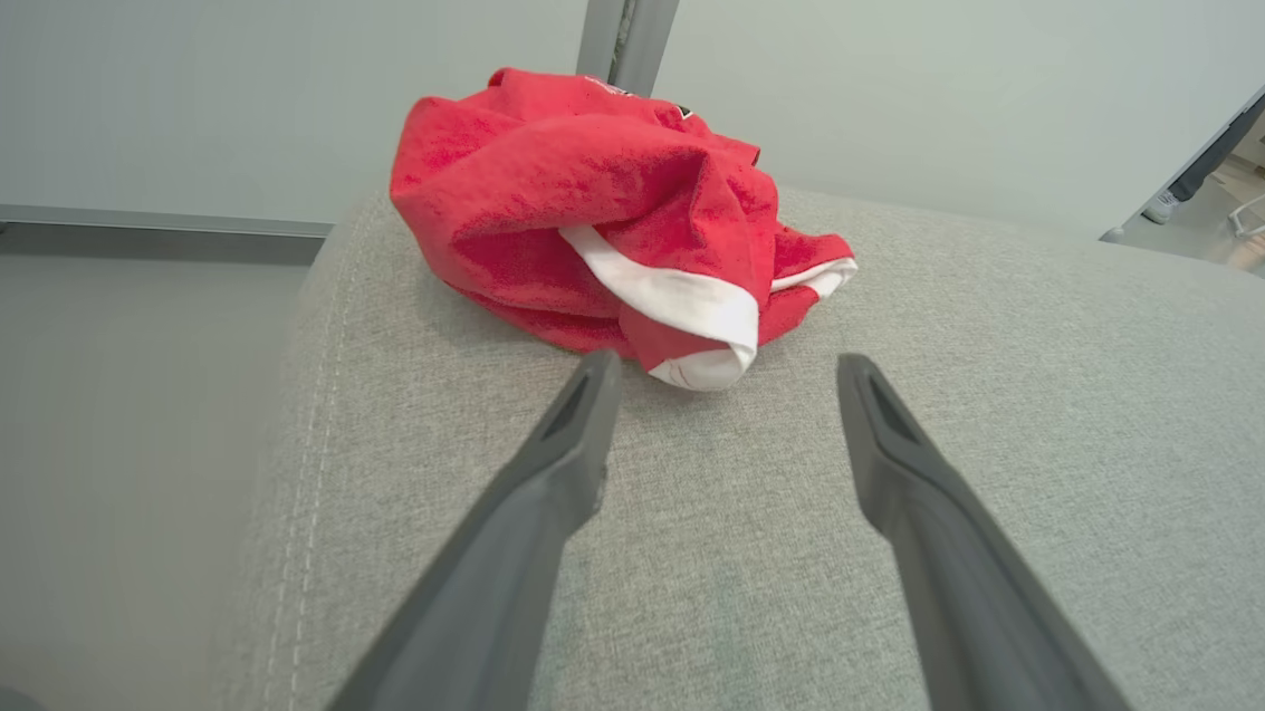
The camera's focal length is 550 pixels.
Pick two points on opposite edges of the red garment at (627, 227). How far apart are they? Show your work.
Actual size ≈ 15.8 cm
Opposite edges: (398, 151), (827, 295)
Apparent size = sqrt((827 - 398)^2 + (295 - 151)^2) = 453 px
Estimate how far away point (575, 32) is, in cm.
49.8
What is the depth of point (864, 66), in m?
0.608
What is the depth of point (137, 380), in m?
0.459
